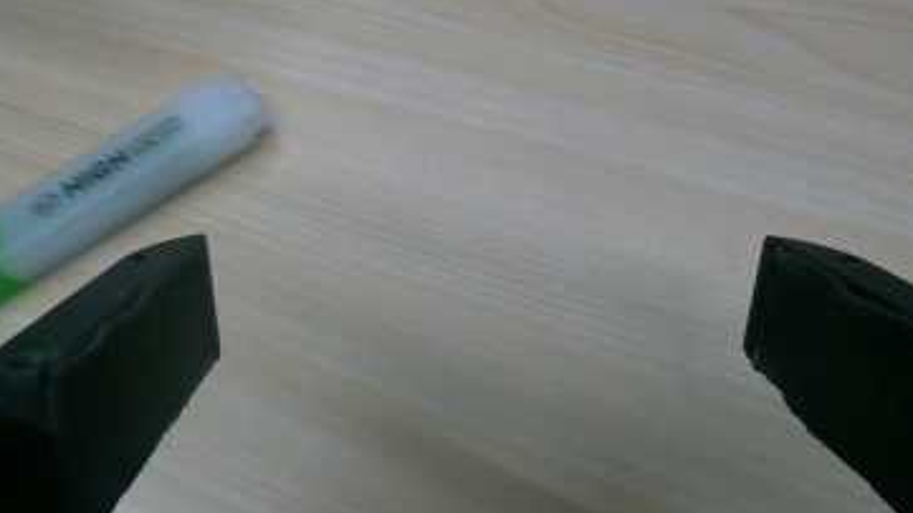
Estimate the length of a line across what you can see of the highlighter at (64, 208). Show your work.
Real size ~ 2.2 cm
Edge pixels: (45, 178), (87, 244)
Size in pixels = sqrt((87 - 45)**2 + (244 - 178)**2) = 78 px
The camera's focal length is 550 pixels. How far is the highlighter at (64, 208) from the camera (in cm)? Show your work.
Distance = focal length * real size / size in pixels = 550 * 2.2 / 78 = 15.5 cm
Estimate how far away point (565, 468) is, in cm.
12.1
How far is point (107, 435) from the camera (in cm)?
6.1
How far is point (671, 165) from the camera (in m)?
0.155
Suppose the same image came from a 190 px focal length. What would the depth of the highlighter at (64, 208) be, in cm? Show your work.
Distance = focal length * real size / size in pixels = 190 * 2.2 / 78 = 5.4 cm
